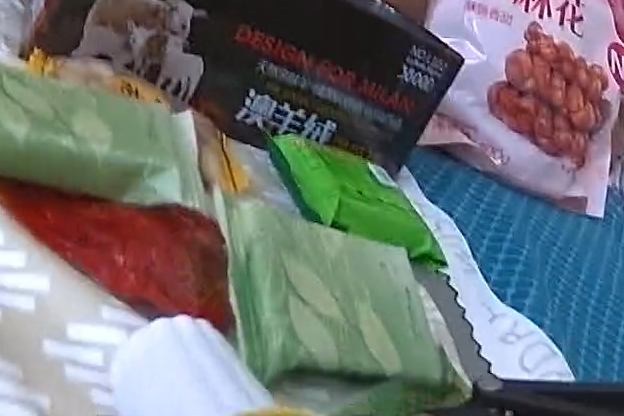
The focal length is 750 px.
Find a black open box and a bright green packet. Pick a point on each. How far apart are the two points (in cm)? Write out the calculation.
Black open box: pixel (257, 44), depth: about 32.2 cm
Bright green packet: pixel (347, 194), depth: about 30.6 cm
Difference across the image: about 7.8 cm
Depth difference = 32.2 - 30.6 = 1.6 cm
Straight-line distance = sqrt(difference across the image^2 + depth difference^2) = sqrt(7.8^2 + 1.6^2) = 8.0 cm
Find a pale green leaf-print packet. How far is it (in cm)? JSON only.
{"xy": [337, 304], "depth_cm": 22.4}
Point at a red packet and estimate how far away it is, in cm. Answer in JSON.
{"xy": [127, 244], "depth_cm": 21.8}
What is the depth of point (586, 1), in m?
0.479
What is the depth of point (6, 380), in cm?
16.5
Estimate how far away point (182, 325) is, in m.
0.168
